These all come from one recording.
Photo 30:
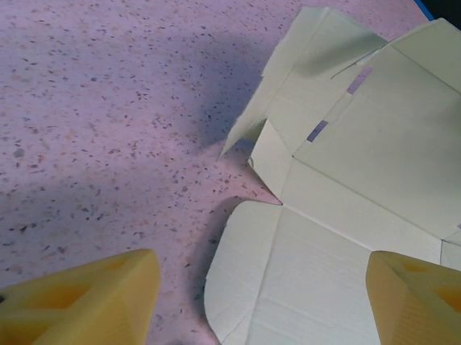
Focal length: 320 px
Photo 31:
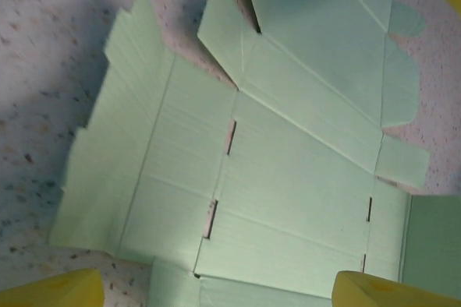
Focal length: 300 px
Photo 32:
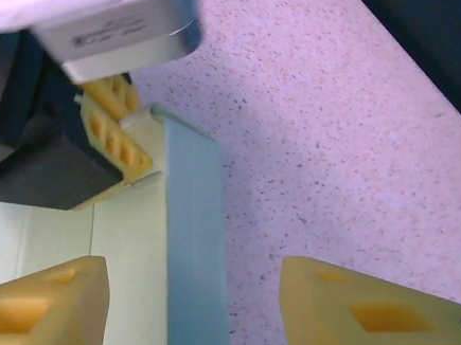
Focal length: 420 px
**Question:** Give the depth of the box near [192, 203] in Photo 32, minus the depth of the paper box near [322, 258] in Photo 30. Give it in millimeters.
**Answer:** -53 millimeters

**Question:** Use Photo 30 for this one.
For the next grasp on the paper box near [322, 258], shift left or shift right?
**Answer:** right

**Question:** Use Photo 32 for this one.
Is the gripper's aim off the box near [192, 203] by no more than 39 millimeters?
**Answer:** yep

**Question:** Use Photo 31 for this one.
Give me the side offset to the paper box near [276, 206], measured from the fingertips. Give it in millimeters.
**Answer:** 34 millimeters to the right

